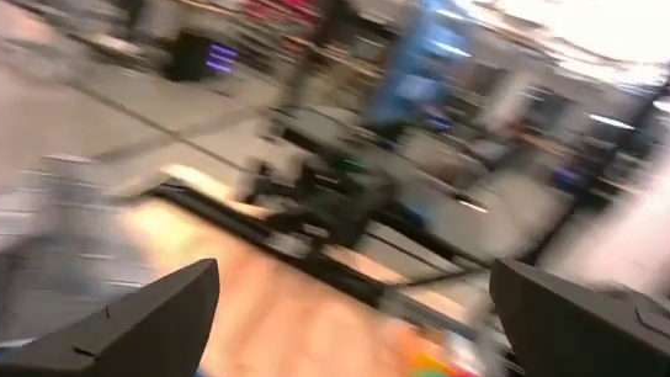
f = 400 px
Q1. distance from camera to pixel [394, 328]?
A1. 74.1 centimeters

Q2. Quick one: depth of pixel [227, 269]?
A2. 73.6 centimeters

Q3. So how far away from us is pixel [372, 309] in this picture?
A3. 81.0 centimeters

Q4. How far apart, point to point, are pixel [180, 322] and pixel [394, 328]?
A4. 71.5 centimeters

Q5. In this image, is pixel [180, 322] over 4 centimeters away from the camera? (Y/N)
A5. Y

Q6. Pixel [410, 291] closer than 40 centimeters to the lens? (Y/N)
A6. N

